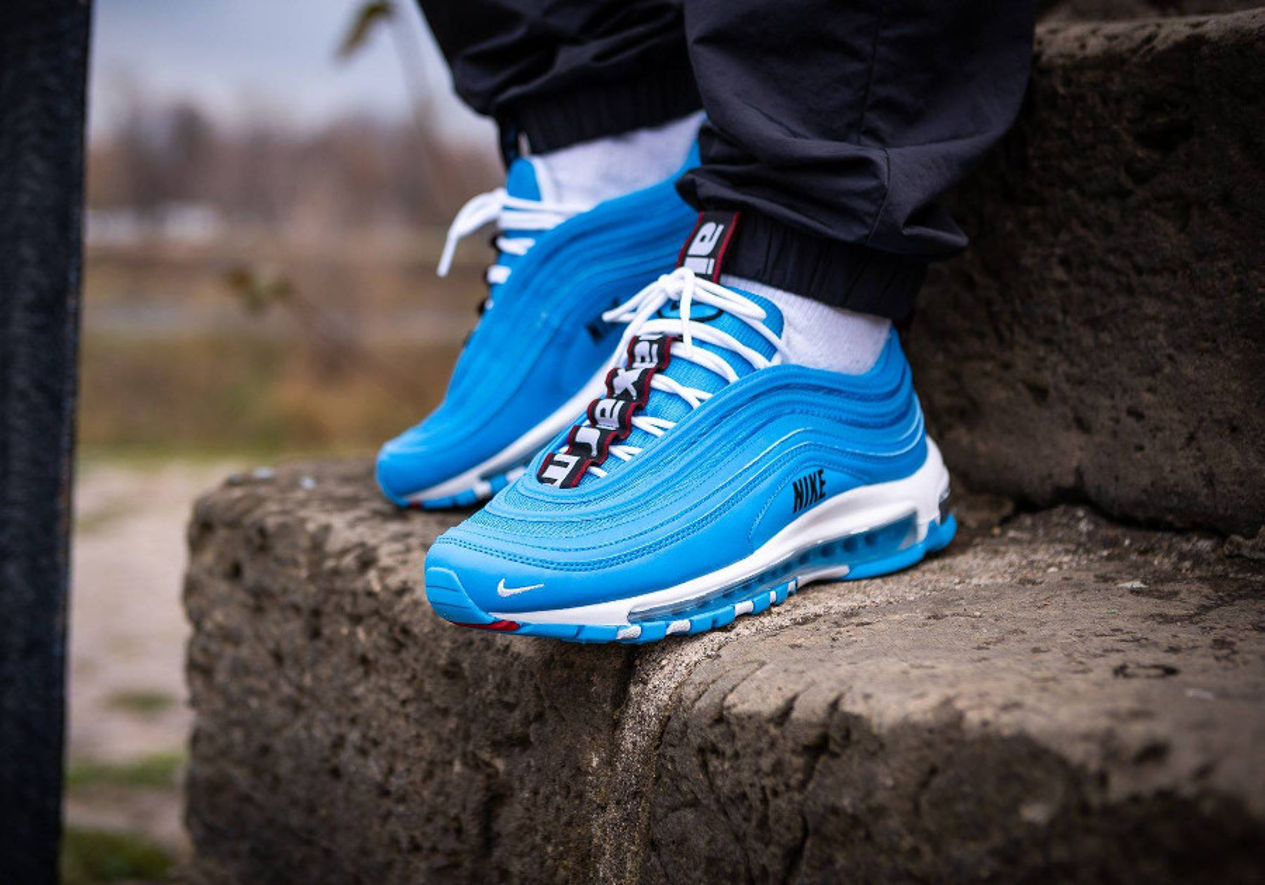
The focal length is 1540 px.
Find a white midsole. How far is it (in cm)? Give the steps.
Location: (785, 544)
Edges: (494, 615), (945, 485)
Size in the image = √((945 − 494)² + (615 − 485)²) = 469 px
Physical size ≈ 23.8 cm
Distance from the camera = focal length × physical size ÷ size in the image = 1540 × 23.8 ÷ 469 = 78.1 cm
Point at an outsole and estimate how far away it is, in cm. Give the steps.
Location: (718, 603)
Edges: (440, 615), (950, 540)
Size in the image = √((950 − 440)² + (615 − 540)²) = 515 px
Physical size ≈ 25.1 cm
Distance from the camera = focal length × physical size ÷ size in the image = 1540 × 25.1 ÷ 515 = 75.1 cm
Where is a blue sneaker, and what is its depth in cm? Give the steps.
Location: (699, 485)
Edges: (429, 582), (918, 405)
Size in the image = √((918 − 429)² + (582 − 405)²) = 520 px
Physical size ≈ 25.2 cm
Distance from the camera = focal length × physical size ÷ size in the image = 1540 × 25.2 ÷ 520 = 74.6 cm
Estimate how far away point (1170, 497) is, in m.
0.843
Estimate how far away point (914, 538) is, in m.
0.823
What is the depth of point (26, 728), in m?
1.026
